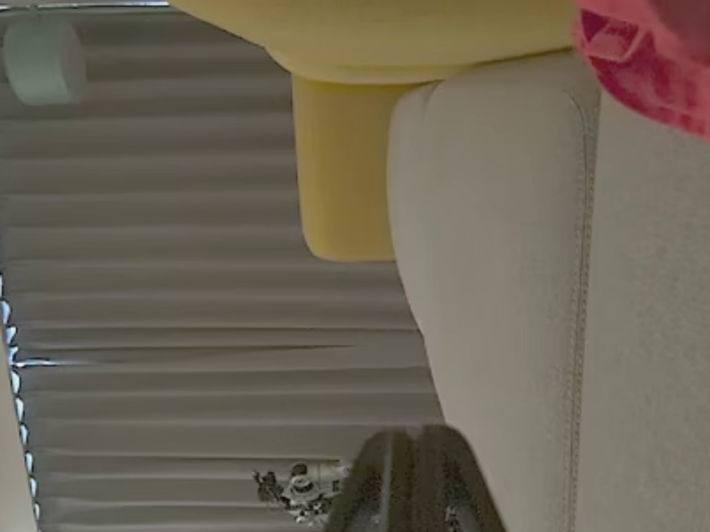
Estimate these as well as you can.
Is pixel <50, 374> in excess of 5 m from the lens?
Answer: no
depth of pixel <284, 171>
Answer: 3.86 m
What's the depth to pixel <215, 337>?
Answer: 3.98 m
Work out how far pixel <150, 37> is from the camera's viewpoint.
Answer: 3.78 m
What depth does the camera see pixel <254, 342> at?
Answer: 3.99 m
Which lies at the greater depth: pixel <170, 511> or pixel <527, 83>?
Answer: pixel <170, 511>
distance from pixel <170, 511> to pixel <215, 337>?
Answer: 0.89 m
